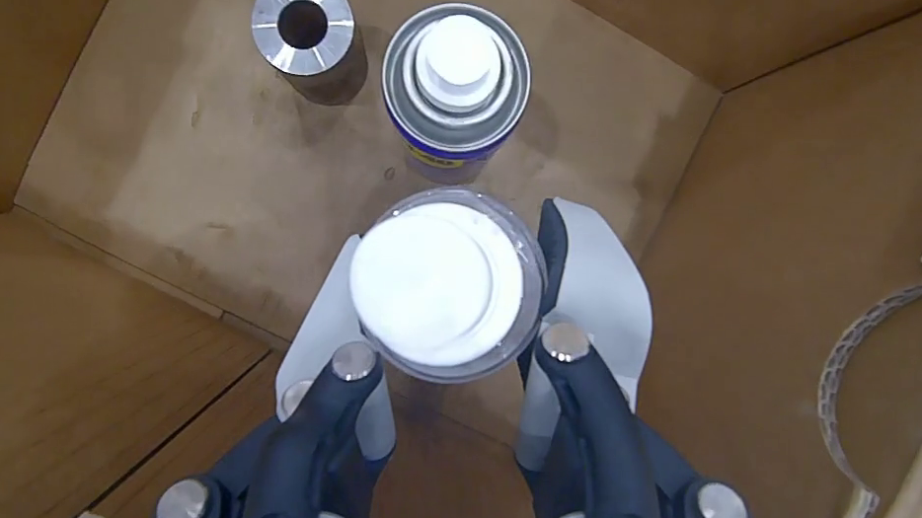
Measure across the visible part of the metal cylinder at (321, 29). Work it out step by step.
Real size ≈ 3.7 cm
Opposite edges: (279, 73), (347, 4)
Size in the image = sqrt((347 - 279)^2 + (73 - 4)^2) = 97 px
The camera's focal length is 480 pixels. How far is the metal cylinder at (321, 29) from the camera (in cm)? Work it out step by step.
Depth = focal length * real size / size in the image = 480 * 3.7 / 97 = 18.3 cm
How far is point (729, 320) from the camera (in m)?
0.170
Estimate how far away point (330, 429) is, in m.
0.078
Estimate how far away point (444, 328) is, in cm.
8.0
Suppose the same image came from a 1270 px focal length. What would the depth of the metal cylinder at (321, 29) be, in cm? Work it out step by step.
Depth = focal length * real size / size in the image = 1270 * 3.7 / 97 = 48.4 cm
